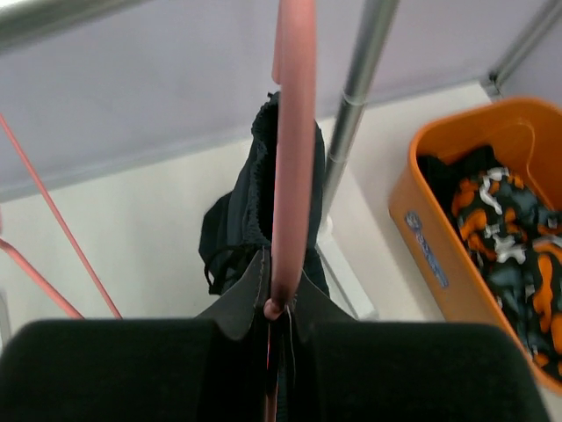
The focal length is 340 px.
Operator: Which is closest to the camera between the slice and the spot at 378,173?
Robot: can't see any slice
